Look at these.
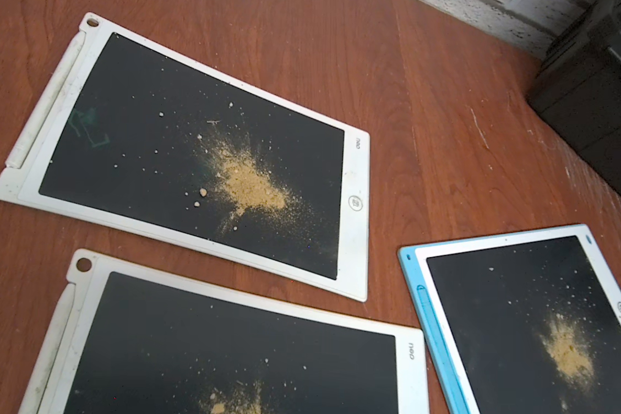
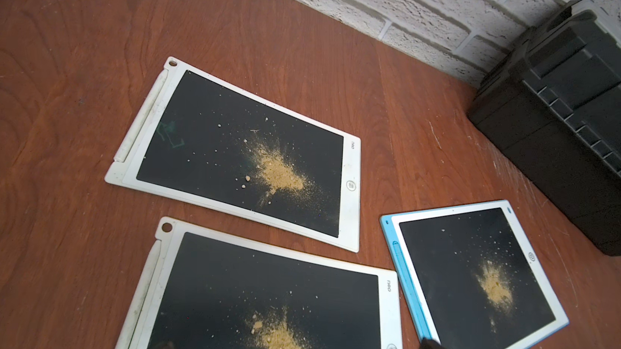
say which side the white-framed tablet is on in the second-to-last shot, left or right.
left

